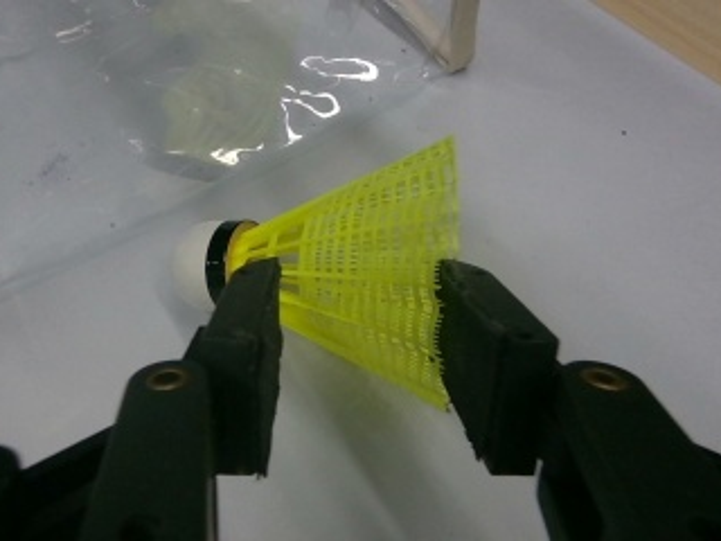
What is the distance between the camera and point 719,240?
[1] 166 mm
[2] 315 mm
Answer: 1
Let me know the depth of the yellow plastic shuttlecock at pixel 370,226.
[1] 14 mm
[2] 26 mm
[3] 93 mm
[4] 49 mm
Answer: 3
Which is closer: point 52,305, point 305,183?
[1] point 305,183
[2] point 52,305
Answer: 2
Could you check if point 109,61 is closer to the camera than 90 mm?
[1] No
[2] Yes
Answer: 1
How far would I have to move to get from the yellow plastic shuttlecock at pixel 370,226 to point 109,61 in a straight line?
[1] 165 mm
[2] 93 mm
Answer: 1
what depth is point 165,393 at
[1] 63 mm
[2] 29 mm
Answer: 1
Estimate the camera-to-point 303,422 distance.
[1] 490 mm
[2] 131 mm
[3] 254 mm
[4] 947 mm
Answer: 2
